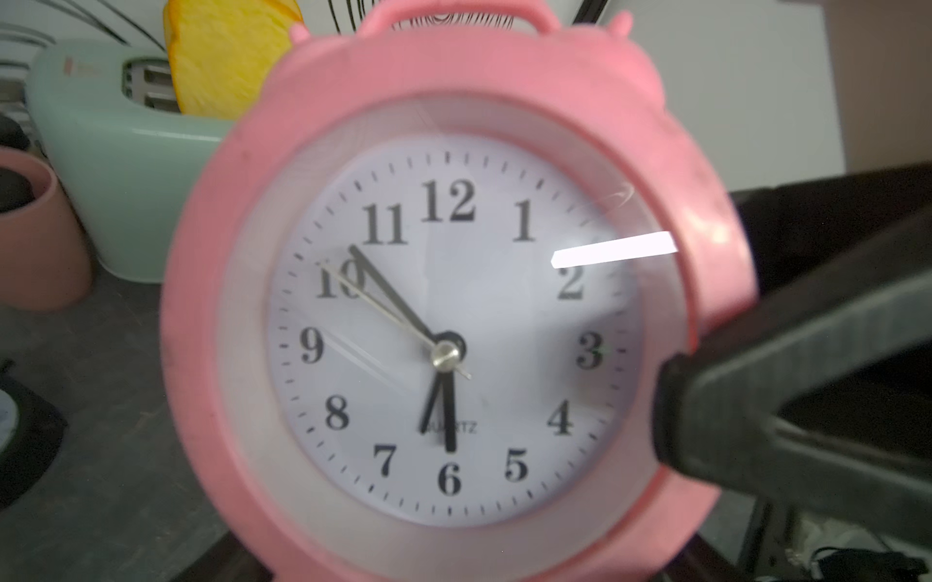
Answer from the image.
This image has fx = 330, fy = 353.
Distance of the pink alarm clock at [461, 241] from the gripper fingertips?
67 mm
